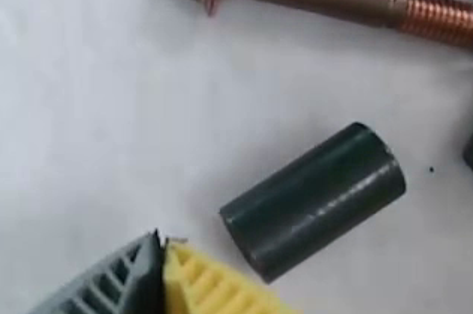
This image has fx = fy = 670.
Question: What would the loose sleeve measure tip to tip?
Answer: 3.6 cm

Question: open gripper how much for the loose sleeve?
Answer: 1.8 cm

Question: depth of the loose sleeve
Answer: 13.5 cm

